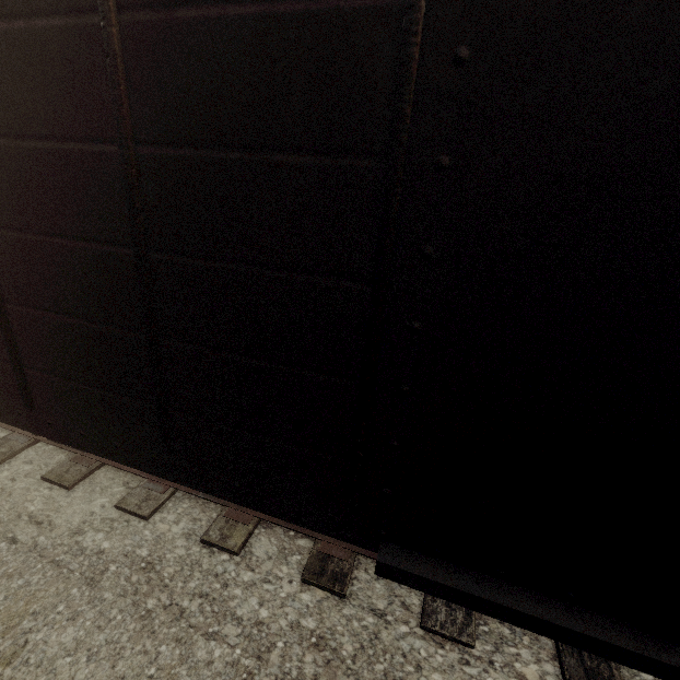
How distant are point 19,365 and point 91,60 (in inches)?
85.5

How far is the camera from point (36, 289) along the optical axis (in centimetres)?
228

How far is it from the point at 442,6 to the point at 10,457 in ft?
18.7

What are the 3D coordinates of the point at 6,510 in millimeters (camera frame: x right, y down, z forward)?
(-3411, 1738, 3530)

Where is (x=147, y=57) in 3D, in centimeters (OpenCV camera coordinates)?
(-86, -125, 154)

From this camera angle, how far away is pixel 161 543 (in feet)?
10.8

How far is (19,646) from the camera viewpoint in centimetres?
260

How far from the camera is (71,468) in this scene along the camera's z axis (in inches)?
156

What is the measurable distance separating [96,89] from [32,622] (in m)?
3.83

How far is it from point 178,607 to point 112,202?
3.15 m

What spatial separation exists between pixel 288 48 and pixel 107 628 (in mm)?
4050

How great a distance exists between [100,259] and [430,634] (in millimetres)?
3596

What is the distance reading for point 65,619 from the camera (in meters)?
2.79

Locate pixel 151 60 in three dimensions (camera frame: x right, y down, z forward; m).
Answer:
(-0.84, -1.24, 1.54)

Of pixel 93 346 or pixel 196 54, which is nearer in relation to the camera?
pixel 196 54

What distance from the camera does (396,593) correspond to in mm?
3052

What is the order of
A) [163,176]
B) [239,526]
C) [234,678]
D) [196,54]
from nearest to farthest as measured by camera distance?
1. [196,54]
2. [163,176]
3. [234,678]
4. [239,526]

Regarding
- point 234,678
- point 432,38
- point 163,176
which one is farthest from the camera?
point 234,678

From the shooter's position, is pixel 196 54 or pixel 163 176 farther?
pixel 163 176

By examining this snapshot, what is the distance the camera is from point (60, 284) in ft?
7.20

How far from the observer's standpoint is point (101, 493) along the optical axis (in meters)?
3.73

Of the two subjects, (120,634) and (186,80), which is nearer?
(186,80)

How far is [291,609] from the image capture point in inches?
113
